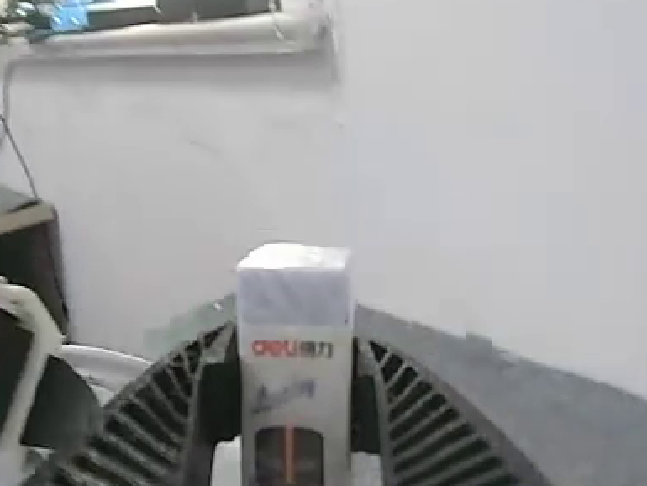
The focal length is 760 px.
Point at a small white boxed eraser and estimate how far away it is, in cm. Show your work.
Location: (293, 285)
Edge pixels: (241, 418), (350, 418)
Size in the image = 350 - 241 = 109 px
Actual size ≈ 1.7 cm
Distance = focal length × actual size / size in the image = 760 × 1.7 / 109 = 11.9 cm
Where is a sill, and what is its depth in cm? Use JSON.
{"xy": [180, 32], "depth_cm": 71.3}
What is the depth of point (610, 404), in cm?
49.7
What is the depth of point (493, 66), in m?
0.515
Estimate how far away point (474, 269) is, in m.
0.577
